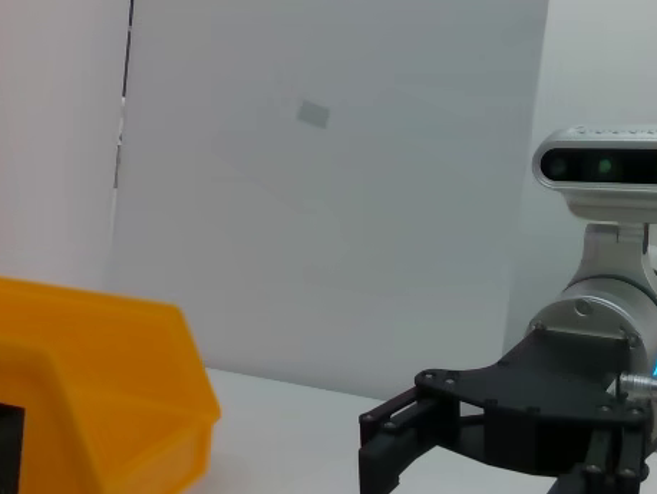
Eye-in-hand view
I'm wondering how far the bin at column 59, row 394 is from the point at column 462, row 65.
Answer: approximately 51.8 cm
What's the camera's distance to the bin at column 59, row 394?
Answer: approximately 39.7 cm
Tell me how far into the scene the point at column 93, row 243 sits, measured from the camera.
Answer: approximately 85.3 cm
